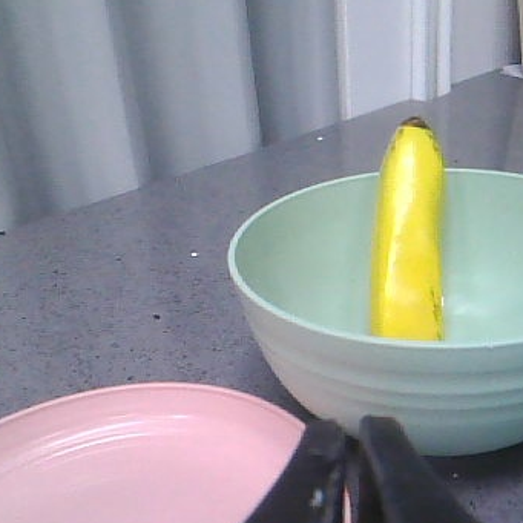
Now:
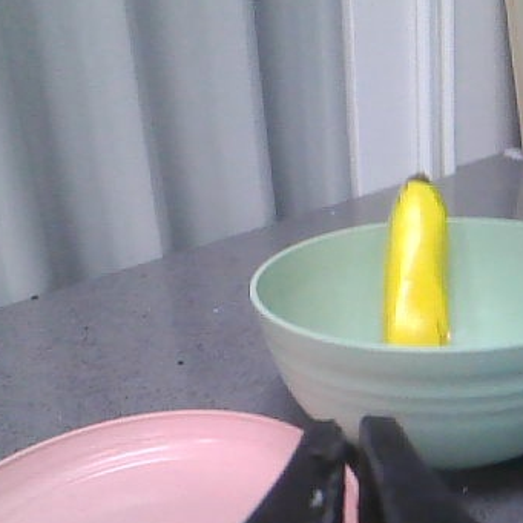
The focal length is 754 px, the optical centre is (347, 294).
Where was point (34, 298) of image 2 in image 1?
[0, 234]
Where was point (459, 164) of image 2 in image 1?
[454, 82]
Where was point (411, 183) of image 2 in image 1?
[407, 128]
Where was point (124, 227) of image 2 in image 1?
[96, 154]
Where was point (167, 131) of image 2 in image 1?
[140, 47]
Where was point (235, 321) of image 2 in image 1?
[215, 267]
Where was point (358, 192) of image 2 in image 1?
[347, 113]
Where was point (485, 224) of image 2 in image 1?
[485, 179]
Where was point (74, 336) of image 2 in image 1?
[43, 281]
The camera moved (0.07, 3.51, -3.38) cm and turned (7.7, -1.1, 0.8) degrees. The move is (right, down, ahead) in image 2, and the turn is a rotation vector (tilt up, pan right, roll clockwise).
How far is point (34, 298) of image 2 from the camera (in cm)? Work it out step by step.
In image 1: (0, 234)
Lens distortion: small
With the camera's turn undone = (0, 234) rotated by (-7.7, 1.1, -0.8) degrees = (18, 340)
Shift in y = 340 - 298 = 42 px
Pixels from centre = 340 - 294 = 46 px
Depth = (focal length × move down - pixels from centre × move ahead) / shift = (754 × 3.51 - 46 × (-3.38)) / 42 = (2646.54 - (-155.48)) / 42 = 2802.02 / 42 = 66.7 cm
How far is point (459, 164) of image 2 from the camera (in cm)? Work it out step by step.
In image 1: (454, 82)
Lens distortion: small
With the camera's turn undone = (454, 82) rotated by (-7.7, 1.1, -0.8) degrees = (463, 186)
Shift in y = 186 - 164 = 22 px
Pixels from centre = 186 - 294 = -108 px
Depth = (focal length × move down - pixels from centre × move ahead) / shift = (754 × 3.51 - (-108) × (-3.38)) / 22 = (2646.54 - 365.04) / 22 = 2281.5 / 22 = 103.7 cm
